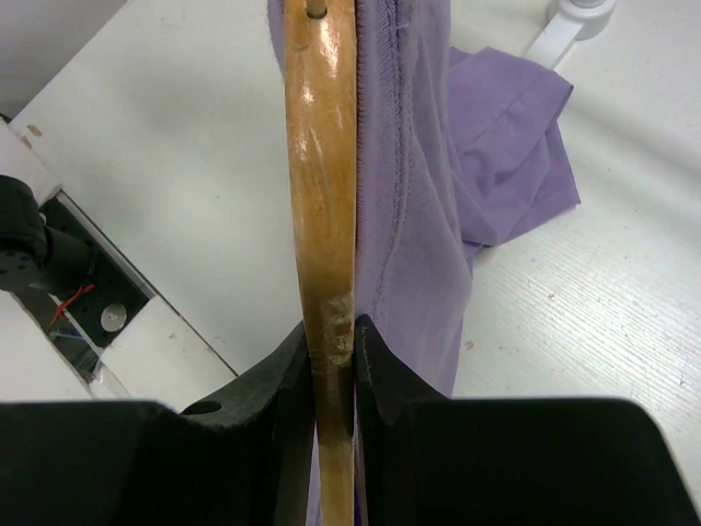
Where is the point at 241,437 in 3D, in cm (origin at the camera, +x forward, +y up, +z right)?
(4.7, -1.9, -1.2)

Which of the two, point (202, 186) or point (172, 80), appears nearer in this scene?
point (202, 186)

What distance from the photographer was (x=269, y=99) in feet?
1.634

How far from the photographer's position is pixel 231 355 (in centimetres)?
42.4

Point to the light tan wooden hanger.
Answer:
[320,164]

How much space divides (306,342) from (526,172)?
0.350m

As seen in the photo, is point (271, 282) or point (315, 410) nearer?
point (315, 410)

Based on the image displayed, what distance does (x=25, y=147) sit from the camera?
0.552 m

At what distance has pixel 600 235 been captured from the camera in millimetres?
383

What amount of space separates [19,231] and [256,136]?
0.245m

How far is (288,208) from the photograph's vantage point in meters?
0.455

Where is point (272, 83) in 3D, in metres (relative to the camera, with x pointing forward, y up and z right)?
(0.504, 0.213, -0.094)

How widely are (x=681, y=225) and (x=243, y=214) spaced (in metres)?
0.413

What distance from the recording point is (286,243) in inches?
17.49

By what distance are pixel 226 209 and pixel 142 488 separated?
0.460m

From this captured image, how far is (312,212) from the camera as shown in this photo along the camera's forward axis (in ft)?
0.295

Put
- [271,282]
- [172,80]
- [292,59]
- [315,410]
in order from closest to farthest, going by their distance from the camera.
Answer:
[292,59] < [315,410] < [271,282] < [172,80]

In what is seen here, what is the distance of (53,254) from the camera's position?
16.26 inches
